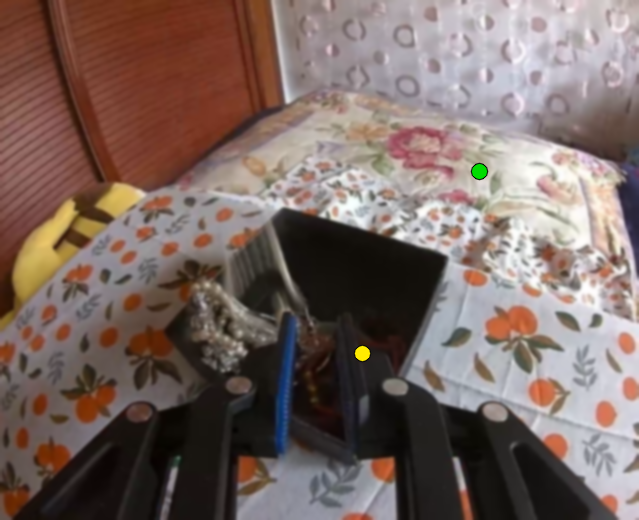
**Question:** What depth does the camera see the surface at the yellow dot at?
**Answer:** Maybe 9 cm.

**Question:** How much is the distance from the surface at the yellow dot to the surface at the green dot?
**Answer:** Somewhere around 92 cm.

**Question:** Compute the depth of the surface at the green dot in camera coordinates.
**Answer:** It's about 84 cm away.

